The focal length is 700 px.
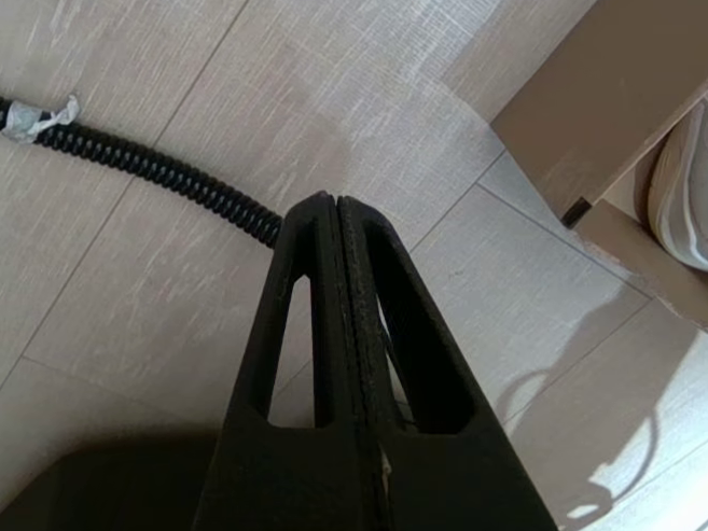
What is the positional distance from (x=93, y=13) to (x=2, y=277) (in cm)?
20.9

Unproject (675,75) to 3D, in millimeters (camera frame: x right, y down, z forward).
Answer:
(154, -93, 359)

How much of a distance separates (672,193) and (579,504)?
0.363m

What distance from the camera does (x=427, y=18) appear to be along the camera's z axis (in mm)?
433

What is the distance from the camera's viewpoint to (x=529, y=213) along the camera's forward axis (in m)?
0.523

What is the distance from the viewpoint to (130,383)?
560mm

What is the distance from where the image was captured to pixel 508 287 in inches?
22.03

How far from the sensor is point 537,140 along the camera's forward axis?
0.430 m

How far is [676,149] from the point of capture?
1.566ft

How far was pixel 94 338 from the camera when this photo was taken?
1.738 feet

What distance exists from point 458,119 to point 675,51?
14.1 centimetres

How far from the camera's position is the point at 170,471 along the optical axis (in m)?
0.560

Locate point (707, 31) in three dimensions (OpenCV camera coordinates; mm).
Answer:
(167, -113, 355)

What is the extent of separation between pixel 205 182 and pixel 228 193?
1.7 centimetres

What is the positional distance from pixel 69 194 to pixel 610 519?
0.602m

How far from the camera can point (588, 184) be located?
37.5cm

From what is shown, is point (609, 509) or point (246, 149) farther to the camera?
point (609, 509)

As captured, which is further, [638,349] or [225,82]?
[638,349]

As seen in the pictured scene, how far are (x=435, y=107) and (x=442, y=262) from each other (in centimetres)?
12.3

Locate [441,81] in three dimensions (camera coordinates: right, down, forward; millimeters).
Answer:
(53, -119, 457)

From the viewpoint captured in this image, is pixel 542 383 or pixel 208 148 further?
pixel 542 383
